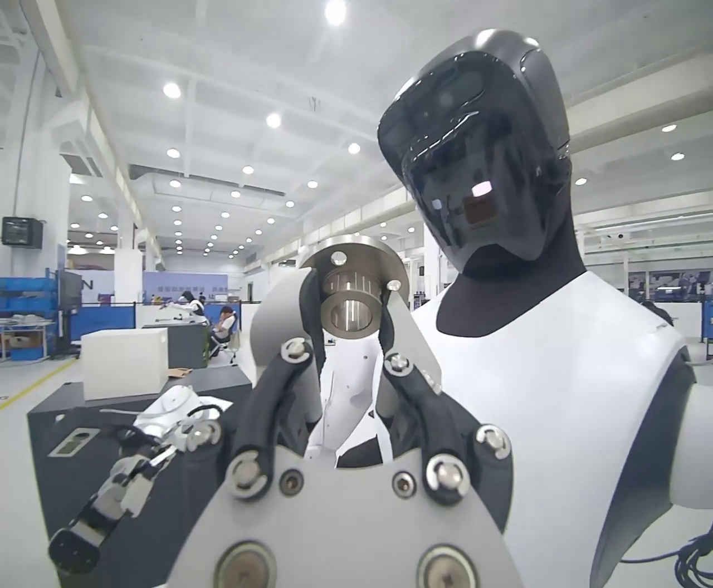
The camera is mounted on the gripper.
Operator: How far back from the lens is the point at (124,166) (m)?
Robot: 6.033m.
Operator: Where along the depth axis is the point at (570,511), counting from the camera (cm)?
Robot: 16.8cm.
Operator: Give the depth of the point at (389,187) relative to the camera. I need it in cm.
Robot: 722.0cm.
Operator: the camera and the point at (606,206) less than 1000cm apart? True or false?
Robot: True.
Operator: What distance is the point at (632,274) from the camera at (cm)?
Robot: 626.0cm.
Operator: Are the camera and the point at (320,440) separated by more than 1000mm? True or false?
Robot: False.
